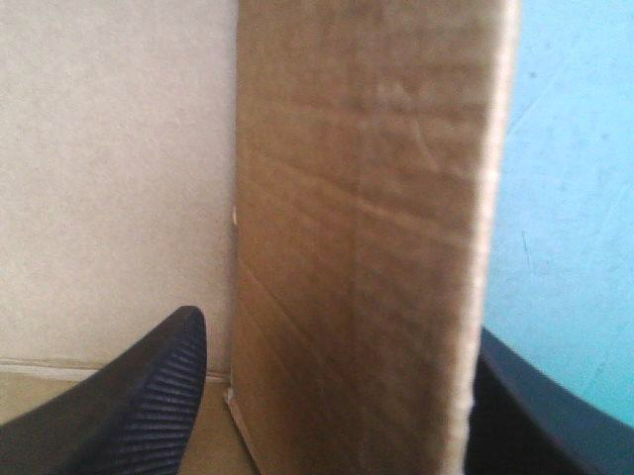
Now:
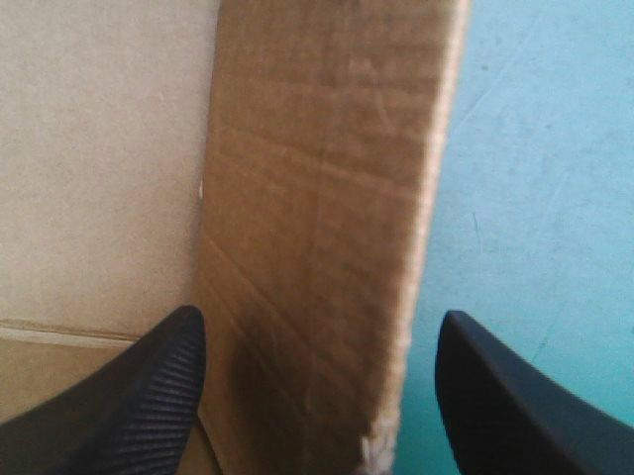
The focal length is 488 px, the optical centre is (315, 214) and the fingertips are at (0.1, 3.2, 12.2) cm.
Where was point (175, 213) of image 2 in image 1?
[204, 241]
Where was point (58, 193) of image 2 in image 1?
[85, 229]
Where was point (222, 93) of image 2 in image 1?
[246, 116]
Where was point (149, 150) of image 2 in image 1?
[171, 178]
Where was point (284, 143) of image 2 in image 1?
[314, 175]
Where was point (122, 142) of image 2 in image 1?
[143, 172]
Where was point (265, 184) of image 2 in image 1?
[299, 217]
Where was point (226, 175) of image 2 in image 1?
[258, 203]
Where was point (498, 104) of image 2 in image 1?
[548, 114]
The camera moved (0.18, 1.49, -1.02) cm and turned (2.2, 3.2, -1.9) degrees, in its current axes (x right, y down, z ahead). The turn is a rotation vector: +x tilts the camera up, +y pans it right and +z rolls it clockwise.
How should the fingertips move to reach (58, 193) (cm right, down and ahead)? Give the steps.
In image 1: (85, 229)
Lens distortion: small
Corrected for the turn = (85, 229) rotated by (-2.2, -3.2, 1.9) degrees = (50, 240)
Shift in y = 240 - 193 = 47 px
Pixels from centre = 240 - 214 = 26 px
Depth = (focal length * move down - pixels from centre * move ahead) / shift = (488 * 1.49 - 26 * (-1.02)) / 47 = (727.12 - (-26.52)) / 47 = 753.64 / 47 = 16.0 cm
Right of the camera = (x - centre x) * depth / focal length = (58 - 315) * 16.0 / 488 = -8.4 cm
Down from the camera = (y - centre y) * depth / focal length = (193 - 214) * 16.0 / 488 = -0.7 cm
Offset = (right, down, depth) - fingertips = (-8.4, -0.7, 16.0) - (0.1, 3.2, 12.2) = (-8.5, -3.9, 3.8) cm
If I closed now, would that point be between the fingertips? no
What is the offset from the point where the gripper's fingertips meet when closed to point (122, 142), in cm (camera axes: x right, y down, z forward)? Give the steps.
In image 1: (143, 172)
Lens distortion: small
Corrected for the turn = (143, 172) rotated by (-2.2, -3.2, 1.9) degrees = (113, 184)
Shift in y = 184 - 142 = 42 px
Pixels from centre = 184 - 214 = -30 px
Depth = (focal length * move down - pixels from centre * move ahead) / shift = (488 * 1.49 - (-30) * (-1.02)) / 42 = (727.12 - 30.6) / 42 = 696.52 / 42 = 16.6 cm
Right of the camera = (x - centre x) * depth / focal length = (122 - 315) * 16.6 / 488 = -6.6 cm
Down from the camera = (y - centre y) * depth / focal length = (142 - 214) * 16.6 / 488 = -2.4 cm
Offset = (right, down, depth) - fingertips = (-6.6, -2.4, 16.6) - (0.1, 3.2, 12.2) = (-6.7, -5.6, 4.4) cm
If I closed now, would that point be between the fingertips? no
